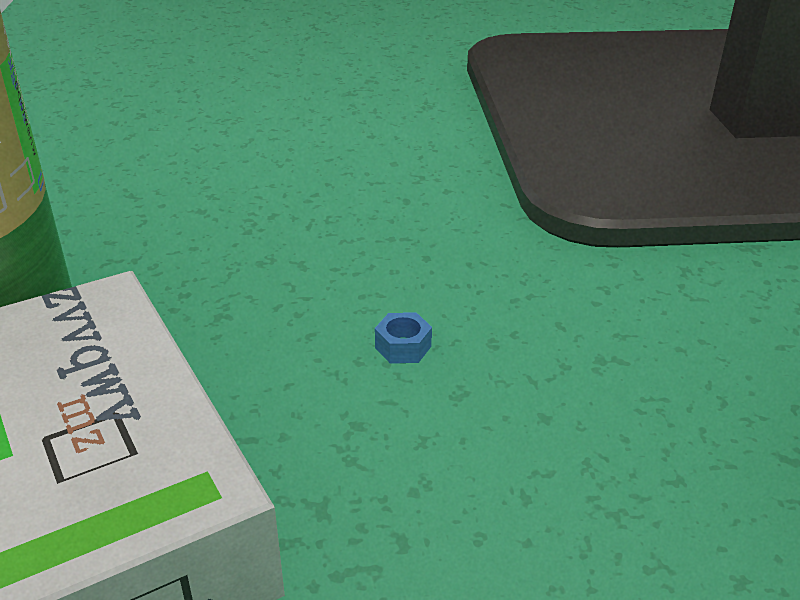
<question>Report the depth value at the spot at <431, 144>. Roughly is fine.</question>
<answer>About 13 in</answer>
<question>Say the depth of the spot at <162, 394>. Roughly is fine.</question>
<answer>About 7 in</answer>
<question>Guess how far the nut located at <403, 330> is from the lens. Roughly is fine.</question>
<answer>About 9 in</answer>
<question>Please tell me the depth of the spot at <133, 325> as seen from the camera. Roughly is fine.</question>
<answer>About 8 in</answer>
<question>For this image, is the camera closer to the spot at <541, 1> or not, when compared with the spot at <39, 439>?</question>
<answer>No</answer>
<question>Give me the depth of the spot at <29, 196>. Roughly is fine.</question>
<answer>About 8 in</answer>
